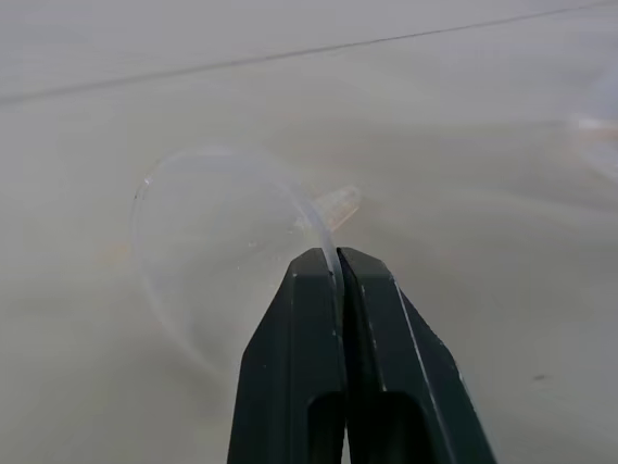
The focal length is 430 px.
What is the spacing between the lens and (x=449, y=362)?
6.3 centimetres

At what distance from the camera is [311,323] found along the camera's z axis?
6.6 centimetres

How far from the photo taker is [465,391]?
0.06 meters

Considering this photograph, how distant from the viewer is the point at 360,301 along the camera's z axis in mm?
71

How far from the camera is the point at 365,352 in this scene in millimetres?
65

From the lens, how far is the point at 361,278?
2.95 inches

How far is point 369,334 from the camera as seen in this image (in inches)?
2.56

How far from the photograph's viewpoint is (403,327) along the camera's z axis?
0.07 m
